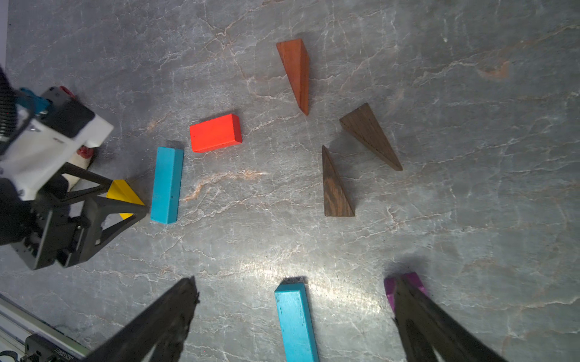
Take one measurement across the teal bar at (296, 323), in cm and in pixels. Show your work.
Real size ≈ 3.2 cm
Endpoints: (280, 326), (311, 321)
Size in pixels = √((311 − 280)² + (326 − 321)²) = 31 px
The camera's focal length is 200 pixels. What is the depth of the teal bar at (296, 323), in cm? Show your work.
Depth = focal length × real size / size in pixels = 200 × 3.2 / 31 = 20.6 cm
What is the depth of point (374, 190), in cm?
19.6
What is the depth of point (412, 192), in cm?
18.6
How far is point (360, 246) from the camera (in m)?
0.199
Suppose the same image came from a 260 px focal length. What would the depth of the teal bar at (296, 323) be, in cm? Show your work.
Depth = focal length × real size / size in pixels = 260 × 3.2 / 31 = 26.8 cm
